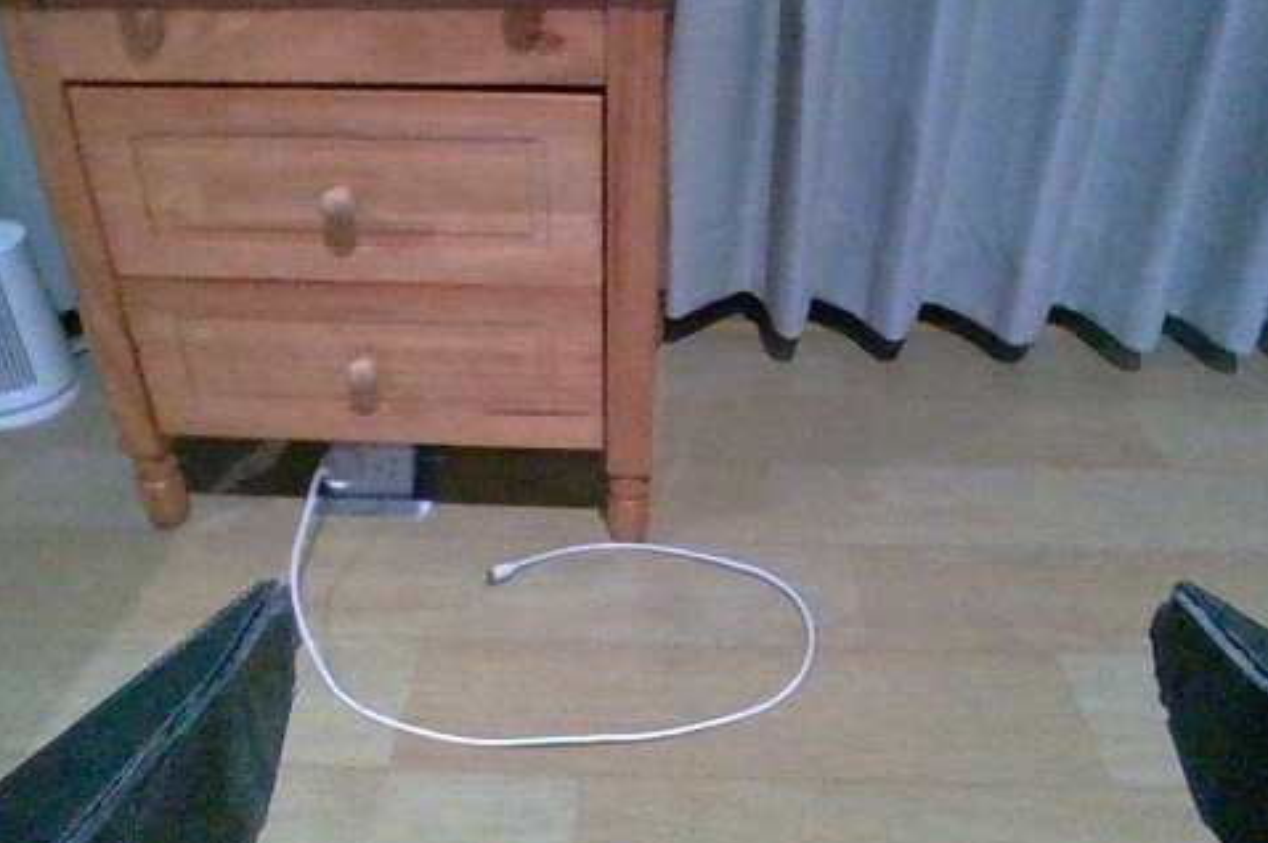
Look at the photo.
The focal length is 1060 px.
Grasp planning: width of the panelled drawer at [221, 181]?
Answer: 142 mm
